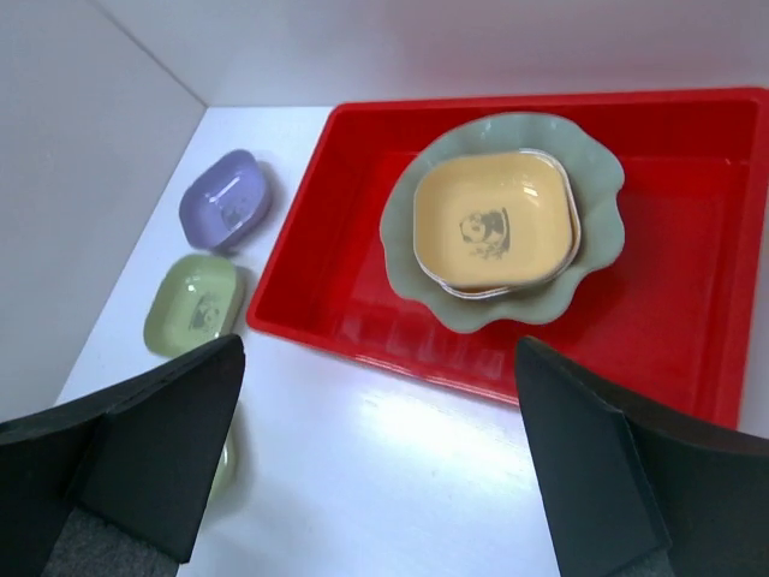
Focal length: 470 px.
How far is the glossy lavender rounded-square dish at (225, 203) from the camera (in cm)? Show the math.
Actual size ≈ 14.3 cm
Edges: (186, 236), (262, 173)
Apparent size = √((262 − 186)² + (236 − 173)²) = 99 px
Depth = focal length × actual size ÷ apparent size = 470 × 14.3 ÷ 99 = 67.9 cm
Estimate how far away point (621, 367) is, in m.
0.40
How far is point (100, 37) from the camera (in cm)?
67.2
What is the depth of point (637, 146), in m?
0.45
